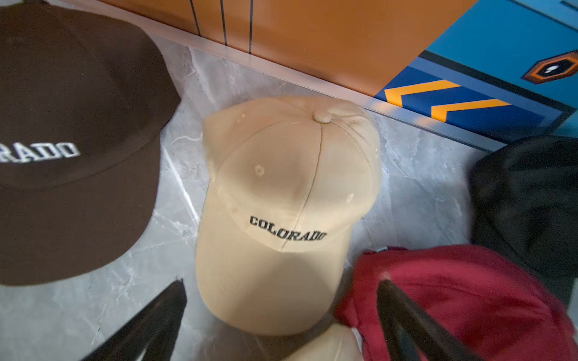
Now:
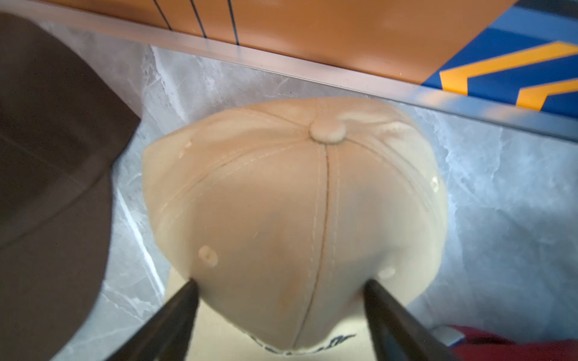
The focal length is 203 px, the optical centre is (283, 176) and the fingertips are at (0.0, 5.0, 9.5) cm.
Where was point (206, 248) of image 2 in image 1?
[259, 166]
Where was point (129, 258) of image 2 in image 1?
[172, 195]
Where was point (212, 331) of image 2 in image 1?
[232, 237]
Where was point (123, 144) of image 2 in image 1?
[170, 116]
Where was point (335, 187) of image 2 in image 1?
[324, 144]
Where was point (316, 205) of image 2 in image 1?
[315, 151]
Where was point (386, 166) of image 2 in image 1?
[351, 138]
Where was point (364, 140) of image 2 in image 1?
[340, 124]
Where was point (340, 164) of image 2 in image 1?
[327, 133]
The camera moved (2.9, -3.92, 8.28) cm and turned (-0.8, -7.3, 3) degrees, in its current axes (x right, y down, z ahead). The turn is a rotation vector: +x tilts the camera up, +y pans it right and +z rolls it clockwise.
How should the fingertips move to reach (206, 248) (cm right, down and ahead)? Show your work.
Same point in image 1: (259, 166)
Lens distortion: small
With the camera's turn undone = (259, 166) rotated by (0.8, 7.3, -3) degrees = (284, 164)
Shift in y = 164 - 248 = -84 px
Pixels from centre = 164 - 176 = -12 px
Depth = (focal length * move down - pixels from centre * move ahead) / shift = (203 * (-3.92) - (-12) * 8.28) / (-84) = (-795.76 - (-99.36)) / (-84) = -696.4 / (-84) = 8.3 cm
Right of the camera ~ -3.1 cm
Down from the camera ~ 2.8 cm
From the fingertips = (right, down, depth) - fingertips = (-3.1, 2.8, 8.3) - (0.0, 5.0, 9.5) = (-3.1, -2.2, -1.2) cm
Between the fingers? no
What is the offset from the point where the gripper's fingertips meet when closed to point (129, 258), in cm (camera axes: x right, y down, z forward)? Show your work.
Same point in image 1: (172, 195)
Lens distortion: small
With the camera's turn undone = (172, 195) rotated by (0.8, 7.3, -3) degrees = (205, 196)
Shift in x = 205 - 129 = 76 px
Pixels from centre = 205 - 283 = -78 px
Depth = (focal length * move right - pixels from centre * move ahead) / shift = (203 * 2.9 - (-78) * 8.28) / 76 = (588.7 - (-645.84)) / 76 = 1234.54 / 76 = 16.2 cm
Right of the camera ~ -12.3 cm
Down from the camera ~ 6.2 cm
From the fingertips = (right, down, depth) - fingertips = (-12.3, 6.2, 16.2) - (0.0, 5.0, 9.5) = (-12.3, 1.2, 6.7) cm
Between the fingers? no
